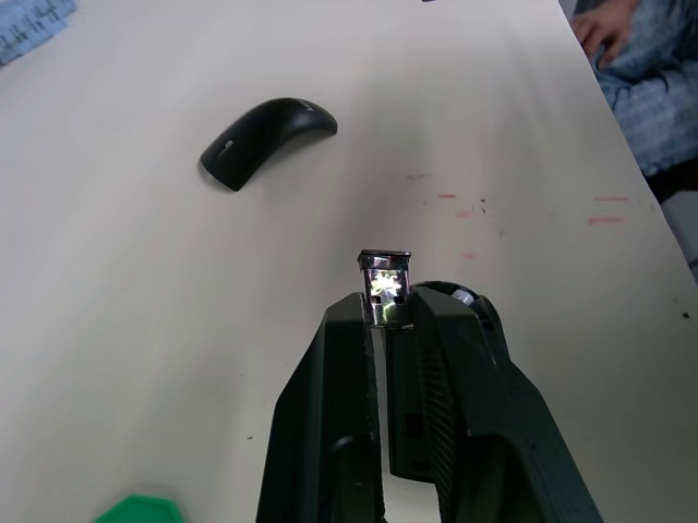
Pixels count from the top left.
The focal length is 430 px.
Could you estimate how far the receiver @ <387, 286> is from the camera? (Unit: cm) Approx. 10.9 centimetres
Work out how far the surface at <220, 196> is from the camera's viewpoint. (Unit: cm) Approx. 31.8 centimetres
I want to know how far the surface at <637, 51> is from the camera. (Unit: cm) Approx. 79.8 centimetres
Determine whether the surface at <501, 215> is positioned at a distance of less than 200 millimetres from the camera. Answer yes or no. No
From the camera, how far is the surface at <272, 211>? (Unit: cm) Approx. 30.1 centimetres
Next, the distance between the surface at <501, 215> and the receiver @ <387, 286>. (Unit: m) Approx. 0.191 metres
